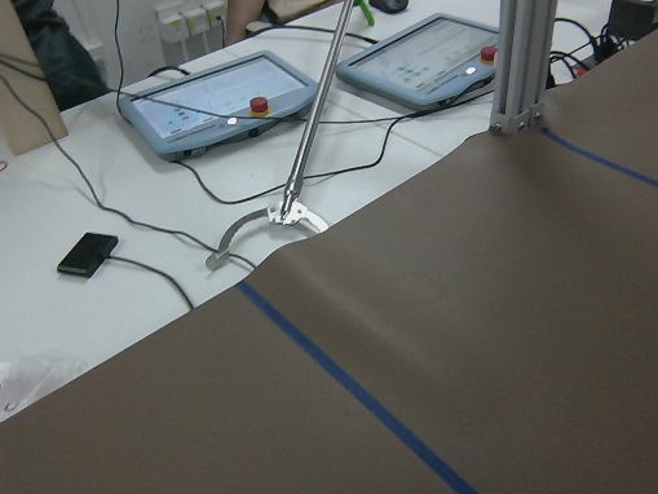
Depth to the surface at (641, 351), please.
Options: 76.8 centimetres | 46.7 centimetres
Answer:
46.7 centimetres
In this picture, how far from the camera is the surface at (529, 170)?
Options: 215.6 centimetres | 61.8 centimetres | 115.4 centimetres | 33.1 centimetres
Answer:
61.8 centimetres
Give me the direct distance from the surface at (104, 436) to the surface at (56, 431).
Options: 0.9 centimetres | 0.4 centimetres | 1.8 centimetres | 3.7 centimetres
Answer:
3.7 centimetres
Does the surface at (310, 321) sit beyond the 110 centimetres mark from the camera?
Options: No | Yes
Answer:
No
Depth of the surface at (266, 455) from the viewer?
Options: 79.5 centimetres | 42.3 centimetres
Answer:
42.3 centimetres
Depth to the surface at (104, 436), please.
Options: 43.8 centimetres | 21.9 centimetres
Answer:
43.8 centimetres
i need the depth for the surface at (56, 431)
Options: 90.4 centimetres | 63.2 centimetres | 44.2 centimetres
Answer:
44.2 centimetres
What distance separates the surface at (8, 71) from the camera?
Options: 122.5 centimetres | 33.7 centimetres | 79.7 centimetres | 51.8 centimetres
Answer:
79.7 centimetres
